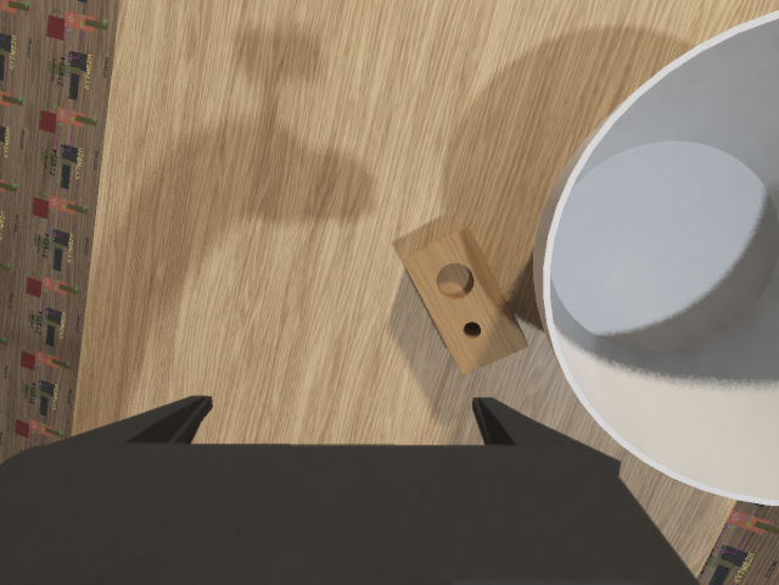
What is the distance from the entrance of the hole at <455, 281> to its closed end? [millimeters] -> 11
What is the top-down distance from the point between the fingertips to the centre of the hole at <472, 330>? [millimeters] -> 50
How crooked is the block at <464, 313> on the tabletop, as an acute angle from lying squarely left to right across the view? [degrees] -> 62
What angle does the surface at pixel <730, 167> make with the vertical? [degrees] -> 90
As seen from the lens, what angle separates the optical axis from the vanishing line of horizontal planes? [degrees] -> 75
